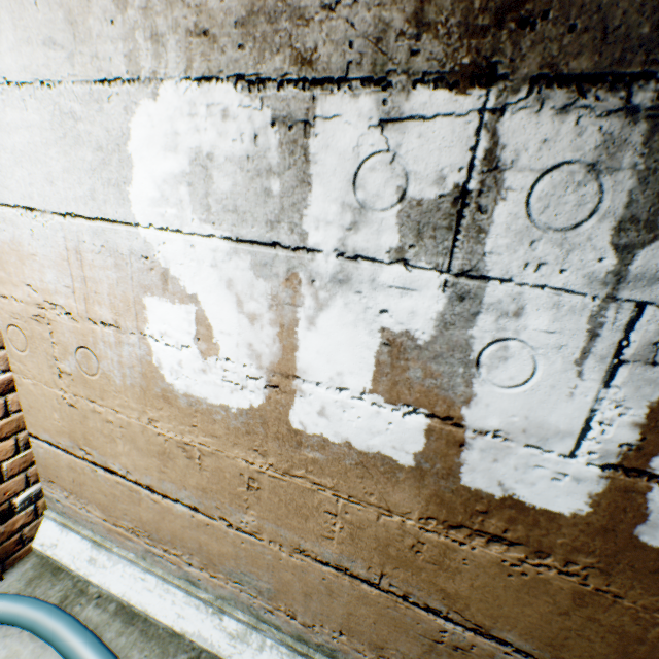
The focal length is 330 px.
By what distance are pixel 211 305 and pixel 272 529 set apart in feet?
2.53

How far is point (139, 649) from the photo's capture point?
1.30m

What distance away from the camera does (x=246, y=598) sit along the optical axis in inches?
49.9

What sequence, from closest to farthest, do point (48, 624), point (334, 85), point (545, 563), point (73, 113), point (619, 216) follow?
point (619, 216), point (334, 85), point (545, 563), point (73, 113), point (48, 624)

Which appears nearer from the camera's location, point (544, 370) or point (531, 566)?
point (544, 370)

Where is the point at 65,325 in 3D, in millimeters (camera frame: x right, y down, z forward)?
(-926, -13, 1155)

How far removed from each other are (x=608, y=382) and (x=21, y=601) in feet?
7.06

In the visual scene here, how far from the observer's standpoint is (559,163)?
0.56 m

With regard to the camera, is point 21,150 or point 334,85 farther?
point 21,150

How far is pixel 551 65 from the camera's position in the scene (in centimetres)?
53

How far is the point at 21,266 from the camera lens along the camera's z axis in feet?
3.75

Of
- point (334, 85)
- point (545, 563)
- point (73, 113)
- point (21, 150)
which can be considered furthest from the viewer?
point (21, 150)

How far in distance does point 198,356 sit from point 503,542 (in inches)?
37.3

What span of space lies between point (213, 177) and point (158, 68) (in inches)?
10.5

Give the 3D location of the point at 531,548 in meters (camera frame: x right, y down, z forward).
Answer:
(0.49, 0.53, 0.79)

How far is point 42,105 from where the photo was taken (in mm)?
905

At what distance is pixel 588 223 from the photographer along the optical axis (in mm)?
573

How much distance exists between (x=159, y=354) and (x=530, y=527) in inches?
43.9

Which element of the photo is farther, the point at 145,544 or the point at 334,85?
the point at 145,544

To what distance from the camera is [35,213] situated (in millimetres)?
1040

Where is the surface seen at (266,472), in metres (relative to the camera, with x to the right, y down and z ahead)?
(-0.20, 0.44, 1.03)

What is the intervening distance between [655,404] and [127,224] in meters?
1.30

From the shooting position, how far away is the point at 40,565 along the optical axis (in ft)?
5.05
